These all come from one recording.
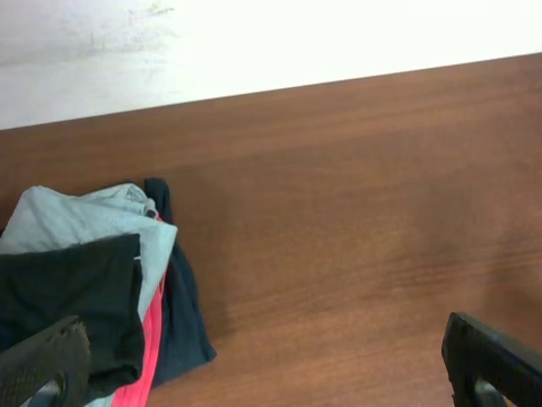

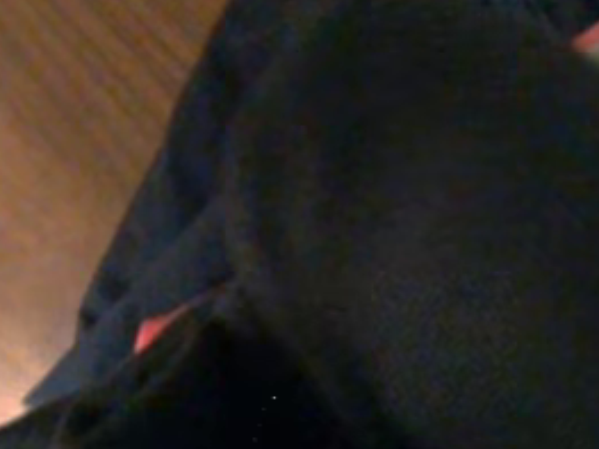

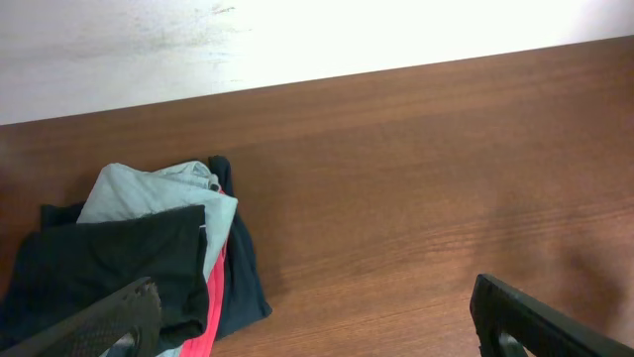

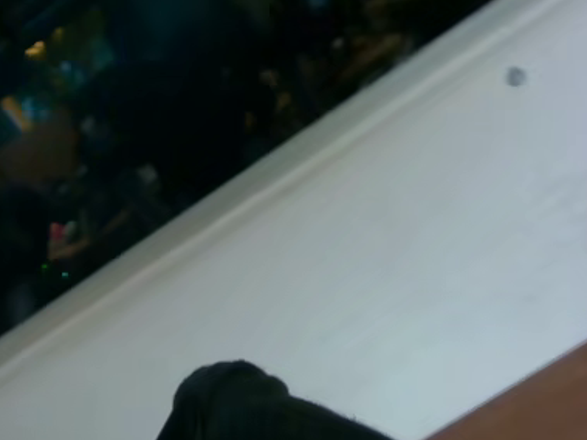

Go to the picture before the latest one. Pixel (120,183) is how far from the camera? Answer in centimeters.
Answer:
38.8 cm
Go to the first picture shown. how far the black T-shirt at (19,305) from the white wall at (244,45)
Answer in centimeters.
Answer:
48.0 cm
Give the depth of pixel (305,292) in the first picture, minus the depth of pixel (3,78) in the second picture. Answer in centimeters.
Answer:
22.9 cm
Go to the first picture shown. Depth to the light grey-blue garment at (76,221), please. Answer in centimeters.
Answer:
37.8 cm
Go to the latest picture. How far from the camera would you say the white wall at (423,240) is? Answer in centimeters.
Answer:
55.9 cm
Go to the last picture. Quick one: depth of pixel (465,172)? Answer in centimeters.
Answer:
54.9 cm
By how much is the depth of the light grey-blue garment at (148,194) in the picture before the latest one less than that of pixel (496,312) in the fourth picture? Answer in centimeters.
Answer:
22.6 cm
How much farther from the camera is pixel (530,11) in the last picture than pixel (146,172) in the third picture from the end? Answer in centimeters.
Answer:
29.2 cm
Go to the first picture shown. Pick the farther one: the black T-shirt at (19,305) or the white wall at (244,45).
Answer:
The white wall
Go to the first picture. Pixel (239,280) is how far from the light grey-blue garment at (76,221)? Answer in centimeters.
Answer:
20.7 cm
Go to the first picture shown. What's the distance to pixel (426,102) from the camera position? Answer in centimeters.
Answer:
66.5 cm
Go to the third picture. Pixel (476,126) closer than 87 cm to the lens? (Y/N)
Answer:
Y
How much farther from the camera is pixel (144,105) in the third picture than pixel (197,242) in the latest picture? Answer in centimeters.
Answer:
14.0 cm
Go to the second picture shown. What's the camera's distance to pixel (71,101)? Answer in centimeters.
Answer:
23.4 cm
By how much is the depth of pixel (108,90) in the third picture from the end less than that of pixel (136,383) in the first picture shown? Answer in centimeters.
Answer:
10.0 cm
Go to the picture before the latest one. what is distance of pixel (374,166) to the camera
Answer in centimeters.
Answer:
55.8 cm
